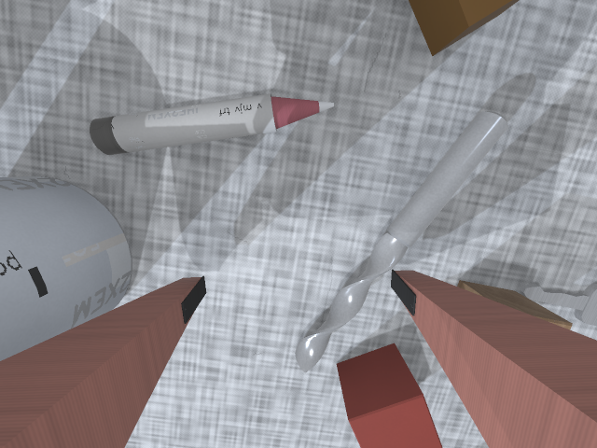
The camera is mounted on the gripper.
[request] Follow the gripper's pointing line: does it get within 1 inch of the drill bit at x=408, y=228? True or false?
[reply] false
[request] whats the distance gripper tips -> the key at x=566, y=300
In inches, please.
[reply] about 4.9 inches
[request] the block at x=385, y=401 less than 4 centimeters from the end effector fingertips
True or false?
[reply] false
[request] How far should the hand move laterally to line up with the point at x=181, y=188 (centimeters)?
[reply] left by 4.9 centimeters
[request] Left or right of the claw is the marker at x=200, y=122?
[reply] left
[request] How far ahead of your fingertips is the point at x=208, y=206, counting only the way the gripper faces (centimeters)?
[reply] about 1.2 centimeters
